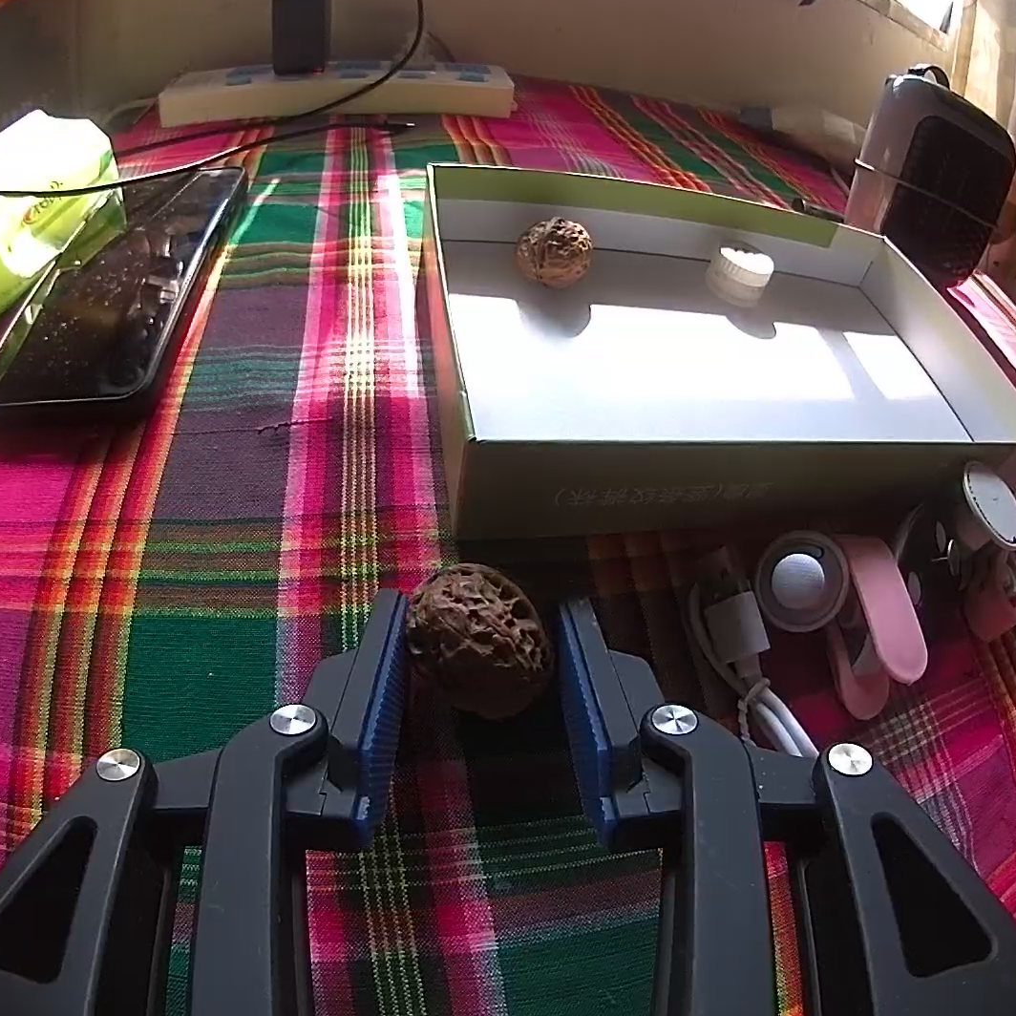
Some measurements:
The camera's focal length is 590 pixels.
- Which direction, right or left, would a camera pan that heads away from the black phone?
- Right.
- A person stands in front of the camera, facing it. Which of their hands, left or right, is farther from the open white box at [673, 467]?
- Right.
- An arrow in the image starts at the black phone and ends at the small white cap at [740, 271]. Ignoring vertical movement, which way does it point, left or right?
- Right.
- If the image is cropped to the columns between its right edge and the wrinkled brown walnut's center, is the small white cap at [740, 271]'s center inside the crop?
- Yes.
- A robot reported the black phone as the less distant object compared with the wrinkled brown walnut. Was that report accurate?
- No.
